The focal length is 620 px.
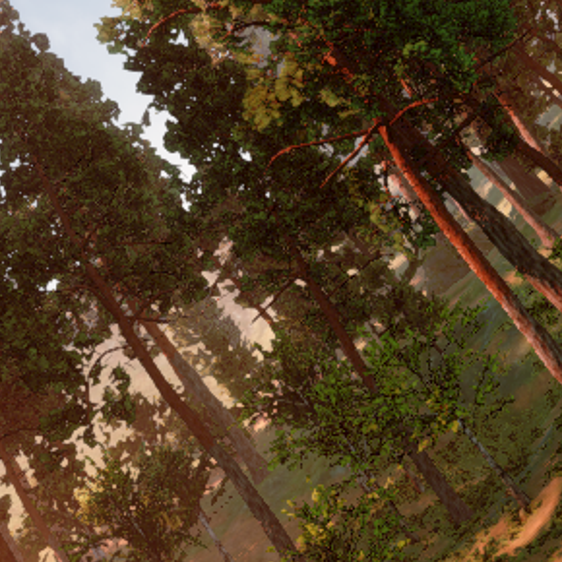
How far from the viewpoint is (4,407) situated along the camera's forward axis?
41446 millimetres

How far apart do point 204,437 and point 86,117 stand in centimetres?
2765

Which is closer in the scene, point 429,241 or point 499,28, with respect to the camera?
point 499,28

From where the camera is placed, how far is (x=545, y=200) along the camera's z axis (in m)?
50.1

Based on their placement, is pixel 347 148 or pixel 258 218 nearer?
pixel 347 148

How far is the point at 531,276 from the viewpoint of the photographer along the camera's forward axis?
59.9ft

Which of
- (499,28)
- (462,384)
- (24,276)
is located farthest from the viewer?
(462,384)

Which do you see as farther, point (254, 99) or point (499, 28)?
point (254, 99)

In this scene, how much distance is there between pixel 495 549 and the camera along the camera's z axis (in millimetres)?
21517

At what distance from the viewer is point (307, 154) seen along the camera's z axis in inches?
1000

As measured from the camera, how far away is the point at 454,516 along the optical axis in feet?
85.3

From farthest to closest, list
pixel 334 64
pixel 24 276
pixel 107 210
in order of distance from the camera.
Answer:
pixel 107 210 > pixel 24 276 > pixel 334 64

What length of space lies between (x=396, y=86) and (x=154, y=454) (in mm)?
21100

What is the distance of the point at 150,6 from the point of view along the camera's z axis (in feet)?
191

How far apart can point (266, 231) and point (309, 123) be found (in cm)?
487

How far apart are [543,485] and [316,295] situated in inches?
434

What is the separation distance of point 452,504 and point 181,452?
13840 millimetres

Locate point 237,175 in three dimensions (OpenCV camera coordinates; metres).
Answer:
(-1.62, -4.10, 22.98)

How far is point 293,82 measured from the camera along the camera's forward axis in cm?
1659

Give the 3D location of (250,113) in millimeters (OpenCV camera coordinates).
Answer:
(-910, -5247, 18544)

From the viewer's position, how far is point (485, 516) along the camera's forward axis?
24763 mm

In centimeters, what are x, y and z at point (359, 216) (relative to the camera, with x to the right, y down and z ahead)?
(314, -273, 2445)

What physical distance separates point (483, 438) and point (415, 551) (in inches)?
346
